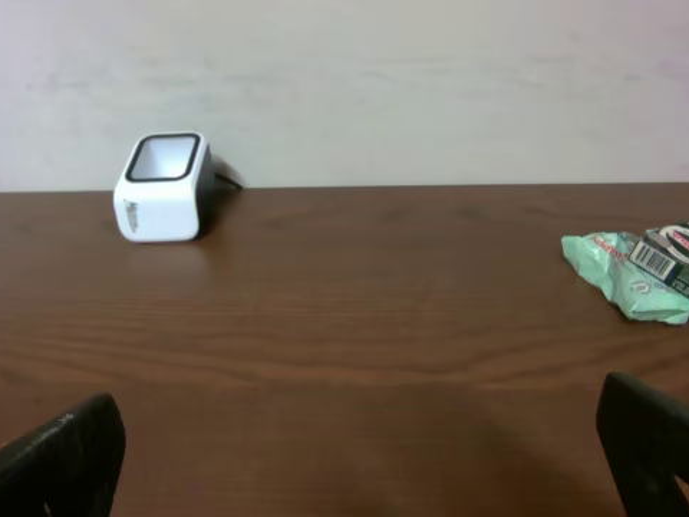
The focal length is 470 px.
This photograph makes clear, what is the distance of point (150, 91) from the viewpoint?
22.16 inches

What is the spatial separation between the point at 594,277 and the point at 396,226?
0.206 m

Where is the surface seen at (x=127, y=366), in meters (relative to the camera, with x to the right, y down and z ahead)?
(-0.163, 0.081, 0.350)

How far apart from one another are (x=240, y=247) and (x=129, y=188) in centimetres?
12.6

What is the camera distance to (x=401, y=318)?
385 millimetres

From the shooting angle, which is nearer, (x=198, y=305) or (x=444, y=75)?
(x=198, y=305)

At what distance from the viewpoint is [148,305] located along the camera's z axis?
16.30 inches

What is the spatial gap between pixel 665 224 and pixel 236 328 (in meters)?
0.460

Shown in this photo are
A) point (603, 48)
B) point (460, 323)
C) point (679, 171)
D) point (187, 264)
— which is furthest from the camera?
point (679, 171)

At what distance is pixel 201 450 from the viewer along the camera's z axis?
286 millimetres

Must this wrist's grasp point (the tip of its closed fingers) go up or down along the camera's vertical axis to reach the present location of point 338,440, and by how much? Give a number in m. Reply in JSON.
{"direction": "down", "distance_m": 0.077}

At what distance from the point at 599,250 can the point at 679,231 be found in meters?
0.062

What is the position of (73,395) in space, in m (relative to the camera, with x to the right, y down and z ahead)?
(-0.190, 0.096, 0.327)

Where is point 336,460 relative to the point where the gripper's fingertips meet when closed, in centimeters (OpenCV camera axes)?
(-0.5, 8.5, 18.0)

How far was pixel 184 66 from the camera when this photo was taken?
1.786 ft

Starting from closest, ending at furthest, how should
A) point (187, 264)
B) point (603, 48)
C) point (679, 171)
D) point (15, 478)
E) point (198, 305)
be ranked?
point (15, 478), point (198, 305), point (187, 264), point (603, 48), point (679, 171)

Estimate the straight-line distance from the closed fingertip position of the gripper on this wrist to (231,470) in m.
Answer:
0.210

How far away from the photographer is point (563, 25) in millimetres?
497

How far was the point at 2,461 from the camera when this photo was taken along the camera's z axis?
0.218 ft

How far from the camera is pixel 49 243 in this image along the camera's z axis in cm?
51.9

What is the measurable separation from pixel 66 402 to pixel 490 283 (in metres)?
0.346

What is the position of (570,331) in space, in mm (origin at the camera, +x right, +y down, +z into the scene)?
(176, 57, 360)

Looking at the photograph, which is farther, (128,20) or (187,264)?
(128,20)

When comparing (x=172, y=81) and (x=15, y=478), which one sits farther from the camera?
(x=172, y=81)

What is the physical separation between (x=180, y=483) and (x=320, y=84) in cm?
43.9

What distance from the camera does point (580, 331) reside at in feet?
1.180

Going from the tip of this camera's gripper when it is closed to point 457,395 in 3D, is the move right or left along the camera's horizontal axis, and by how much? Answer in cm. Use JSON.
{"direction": "right", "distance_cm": 7.5}
